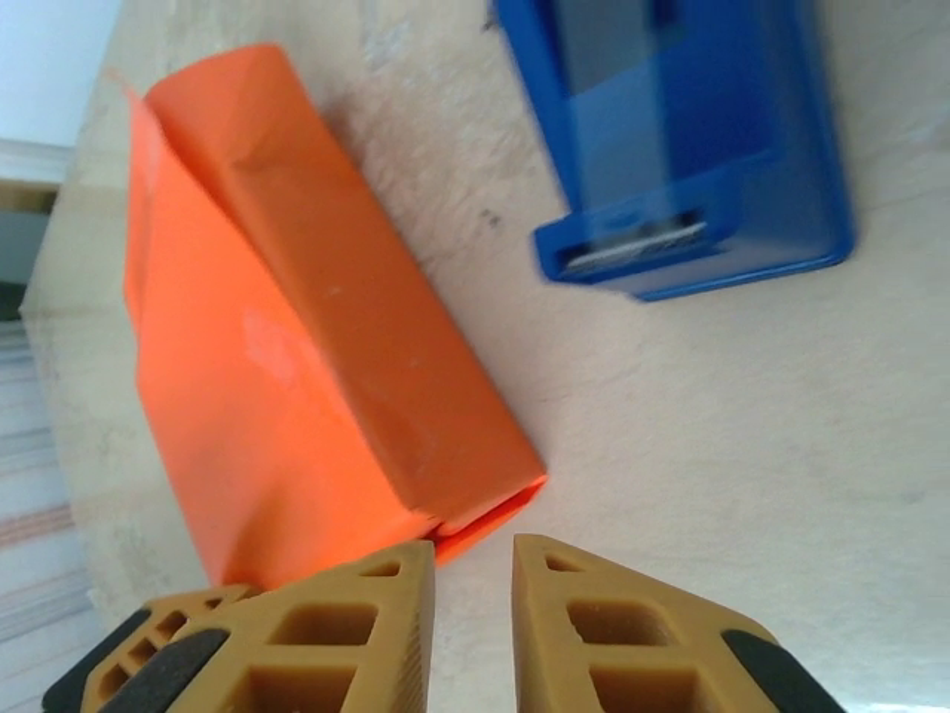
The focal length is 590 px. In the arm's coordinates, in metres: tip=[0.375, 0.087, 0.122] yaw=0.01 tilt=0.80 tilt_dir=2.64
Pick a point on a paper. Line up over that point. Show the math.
Paper: at (297, 342)
Spot straight below the gripper: (721, 436)
Gap right in the image ≈ -0.113 m
Gap up in the image ≈ 0.027 m
Image right, in the arm's axes = (cos(yaw), sin(yaw)) = (cos(0.01), sin(0.01)) = (1.000, 0.010)
Image up, in the arm's axes = (-sin(yaw), cos(yaw)) = (-0.010, 1.000)
Move = gap right · image right + gap up · image up = -0.113 · (1.000, 0.010) + 0.027 · (-0.010, 1.000) = (-0.113, 0.026) m
Goal = tip + move = (0.375, 0.087) + (-0.113, 0.026) = (0.262, 0.113) m
Length of the move = √((-0.113)² + 0.026²) = 0.116 m
Lined up before moving (within 0.02 m)? 0.116 ≥ 0.02, so no
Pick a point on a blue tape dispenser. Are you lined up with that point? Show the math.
Blue tape dispenser: at (683, 134)
Spot straight below the gripper: (721, 436)
Gap right in the image ≈ 0.007 m, ignoring height (the point only appears left of the landing spot because of the viewpoint)
Gap up in the image ≈ 0.077 m
Image right, in the arm's axes = (cos(yaw), sin(yaw)) = (cos(0.01), sin(0.01)) = (1.000, 0.010)
Image up, in the arm's axes = (-sin(yaw), cos(yaw)) = (-0.010, 1.000)
Move = gap right · image right + gap up · image up = 0.007 · (1.000, 0.010) + 0.077 · (-0.010, 1.000) = (0.006, 0.077) m
Goal = tip + move = (0.375, 0.087) + (0.006, 0.077) = (0.381, 0.164) m
Length of the move = √(0.006² + 0.077²) = 0.077 m
Lined up (within 0.02 m)? 0.077 ≥ 0.02, so no
